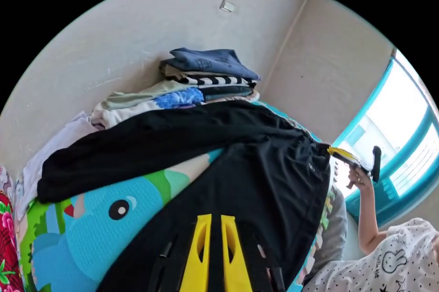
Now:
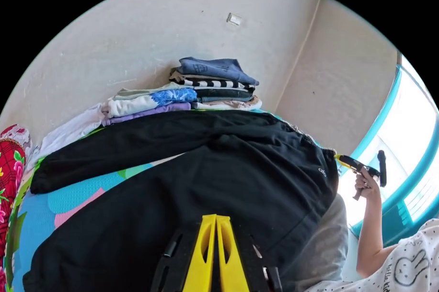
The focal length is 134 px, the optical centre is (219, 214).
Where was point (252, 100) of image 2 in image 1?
[252, 94]
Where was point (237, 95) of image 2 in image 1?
[239, 90]
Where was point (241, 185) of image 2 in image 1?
[283, 208]
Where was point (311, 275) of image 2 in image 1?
[321, 257]
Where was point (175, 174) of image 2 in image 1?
[232, 209]
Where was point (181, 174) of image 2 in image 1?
[238, 208]
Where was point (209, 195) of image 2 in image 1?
[266, 225]
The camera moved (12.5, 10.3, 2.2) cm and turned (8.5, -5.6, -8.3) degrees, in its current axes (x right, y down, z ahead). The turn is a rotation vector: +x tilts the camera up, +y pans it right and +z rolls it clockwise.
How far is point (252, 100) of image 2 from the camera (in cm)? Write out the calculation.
Same point in image 1: (252, 94)
Lens distortion: too large to triangulate
Depth by eye ≈ 56.0 cm
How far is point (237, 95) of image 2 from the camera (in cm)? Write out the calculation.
Same point in image 1: (239, 90)
Lens distortion: too large to triangulate
Depth by eye ≈ 48.5 cm
